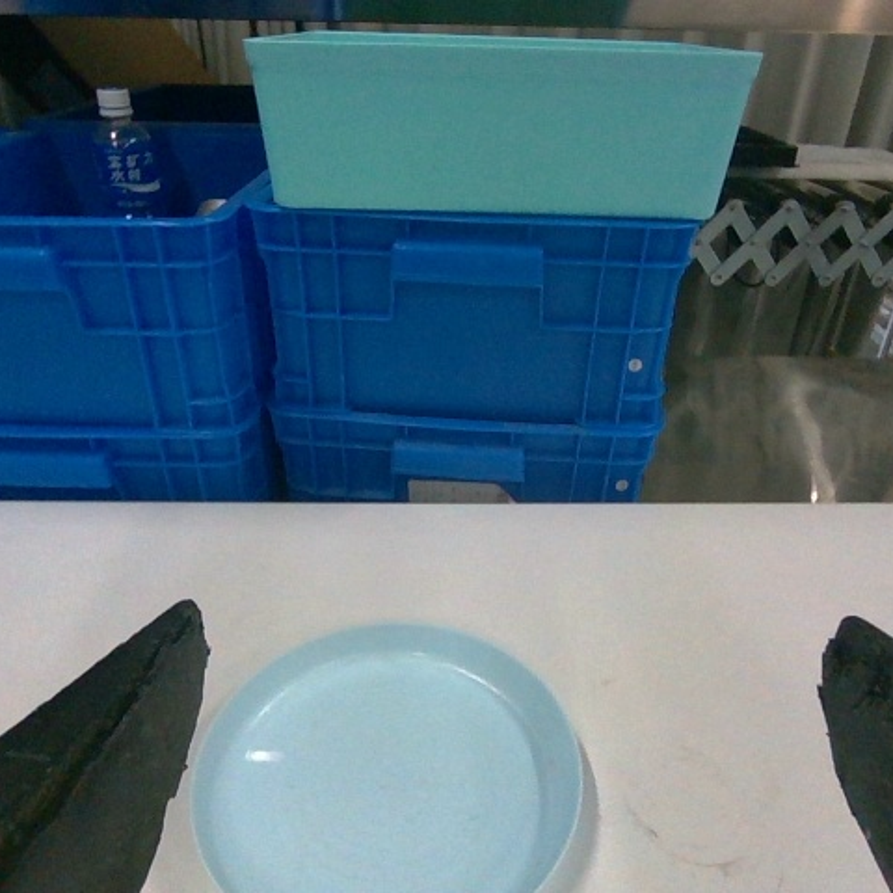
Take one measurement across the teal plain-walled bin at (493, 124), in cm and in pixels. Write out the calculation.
Real size ≈ 29.9 cm
Edge pixels: (261, 117), (737, 132)
Size in pixels = sqrt((737 - 261)^2 + (132 - 117)^2) = 476 px
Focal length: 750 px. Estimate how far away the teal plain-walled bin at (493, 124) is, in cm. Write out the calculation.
Depth = focal length * real size / size in pixels = 750 * 29.9 / 476 = 47.1 cm
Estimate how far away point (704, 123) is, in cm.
46.0
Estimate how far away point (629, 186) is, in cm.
48.3
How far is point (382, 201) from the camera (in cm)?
49.3
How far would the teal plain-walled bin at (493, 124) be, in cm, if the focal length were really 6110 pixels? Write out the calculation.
Depth = focal length * real size / size in pixels = 6110 * 29.9 / 476 = 383.8 cm
